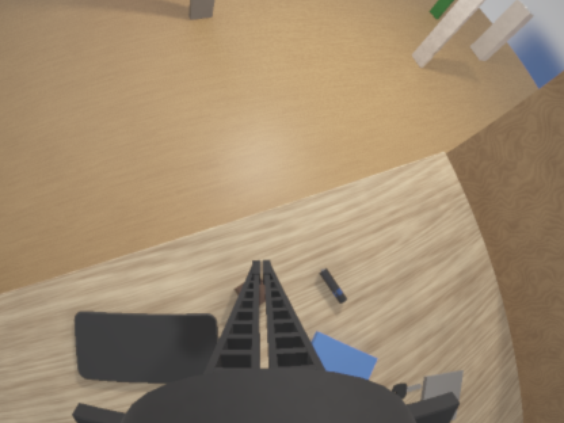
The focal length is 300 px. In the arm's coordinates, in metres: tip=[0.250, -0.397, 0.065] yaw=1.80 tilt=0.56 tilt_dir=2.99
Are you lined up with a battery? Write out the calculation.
Battery: pixel (332, 285)
Going straight down, the gripper lands at: (232, 279)
Error right in the picture ≈ 0.108 m
Error up in the picture ≈ -0.010 m
Picture right, in the arm's axes = (cos(yaw), sin(yaw)) = (cos(1.80), sin(1.80)) = (-0.227, 0.974)
Picture up, in the arm's axes = (-sin(yaw), cos(yaw)) = (-0.974, -0.227)
Move = error right * picture right + error up * picture up = 0.108 * (-0.227, 0.974) + (-0.010) * (-0.974, -0.227) = (-0.015, 0.107) m
Goal = tip + move = (0.250, -0.397) + (-0.015, 0.107) = (0.235, -0.290) m
Distance to move = sqrt((-0.015)^2 + 0.107^2) = 0.108 m
Lined up (within 0.02 m)? 0.108 >= 0.02, so no
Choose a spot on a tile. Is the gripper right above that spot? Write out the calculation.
Tile: pixel (442, 385)
Going straight down, the gripper lands at: (232, 279)
Error right in the picture ≈ 0.277 m
Error up in the picture ≈ -0.170 m
Picture right, in the arm's axes = (cos(yaw), sin(yaw)) = (cos(1.80), sin(1.80)) = (-0.227, 0.974)
Picture up, in the arm's axes = (-sin(yaw), cos(yaw)) = (-0.974, -0.227)
Move = error right * picture right + error up * picture up = 0.277 * (-0.227, 0.974) + (-0.170) * (-0.974, -0.227) = (0.103, 0.308) m
Goal = tip + move = (0.250, -0.397) + (0.103, 0.308) = (0.353, -0.089) m
Distance to move = sqrt(0.103^2 + 0.308^2) = 0.325 m
Lined up (within 0.02 m)? 0.325 >= 0.02, so no
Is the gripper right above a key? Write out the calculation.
Key: pixel (404, 389)
Going straight down, the gripper lands at: (232, 279)
Error right in the picture ≈ 0.209 m
Error up in the picture ≈ -0.157 m
Picture right, in the arm's axes = (cos(yaw), sin(yaw)) = (cos(1.80), sin(1.80)) = (-0.227, 0.974)
Picture up, in the arm's axes = (-sin(yaw), cos(yaw)) = (-0.974, -0.227)
Move = error right * picture right + error up * picture up = 0.209 * (-0.227, 0.974) + (-0.157) * (-0.974, -0.227) = (0.105, 0.239) m
Goal = tip + move = (0.250, -0.397) + (0.105, 0.239) = (0.355, -0.158) m
Distance to move = sqrt(0.105^2 + 0.239^2) = 0.261 m
Lined up (within 0.02 m)? 0.261 >= 0.02, so no
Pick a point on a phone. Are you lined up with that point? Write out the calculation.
Phone: pixel (144, 346)
Going straight down, the gripper lands at: (232, 279)
Error right in the picture ≈ -0.090 m
Error up in the picture ≈ -0.069 m
Picture right, in the arm's axes = (cos(yaw), sin(yaw)) = (cos(1.80), sin(1.80)) = (-0.227, 0.974)
Picture up, in the arm's axes = (-sin(yaw), cos(yaw)) = (-0.974, -0.227)
Move = error right * picture right + error up * picture up = -0.090 * (-0.227, 0.974) + (-0.069) * (-0.974, -0.227) = (0.088, -0.072) m
Goal = tip + move = (0.250, -0.397) + (0.088, -0.072) = (0.338, -0.469) m
Distance to move = sqrt(0.088^2 + (-0.072)^2) = 0.114 m
Lined up (within 0.02 m)? 0.114 >= 0.02, so no
